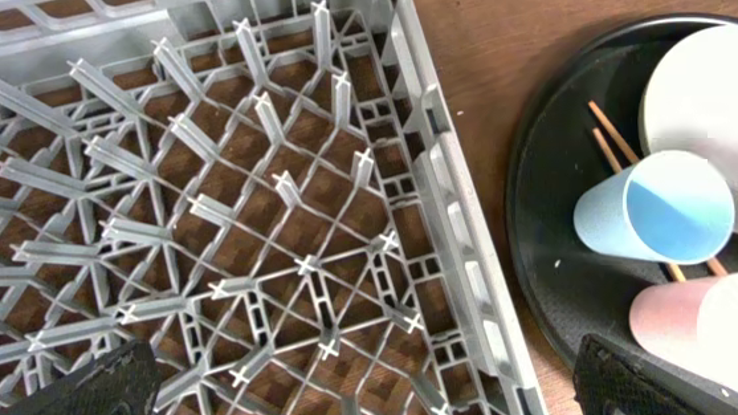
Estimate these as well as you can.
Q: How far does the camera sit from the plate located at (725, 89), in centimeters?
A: 39.3cm
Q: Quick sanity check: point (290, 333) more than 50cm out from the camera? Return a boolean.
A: False
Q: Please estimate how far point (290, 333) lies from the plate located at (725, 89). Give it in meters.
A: 0.445m
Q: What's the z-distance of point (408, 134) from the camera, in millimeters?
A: 360mm
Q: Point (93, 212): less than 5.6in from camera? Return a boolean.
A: False
